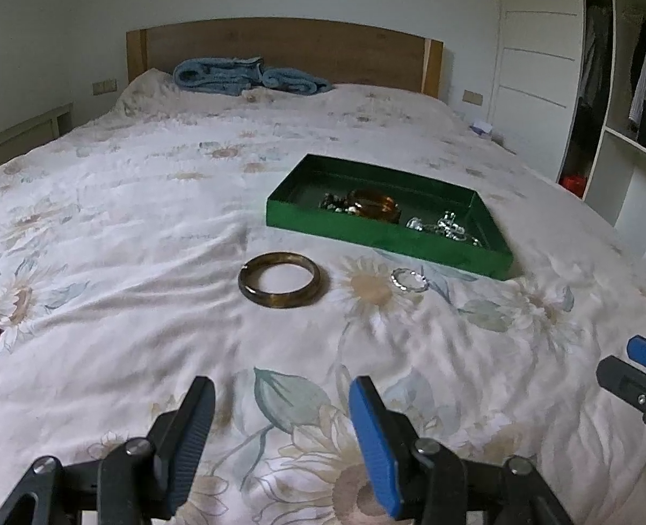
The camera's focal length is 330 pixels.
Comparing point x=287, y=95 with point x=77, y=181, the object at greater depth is point x=287, y=95.
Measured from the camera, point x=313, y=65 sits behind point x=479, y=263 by 1281 millimeters.
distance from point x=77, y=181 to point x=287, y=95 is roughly 1150 millimeters
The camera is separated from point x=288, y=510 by 142 millimeters.
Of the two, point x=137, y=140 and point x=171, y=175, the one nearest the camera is point x=171, y=175.
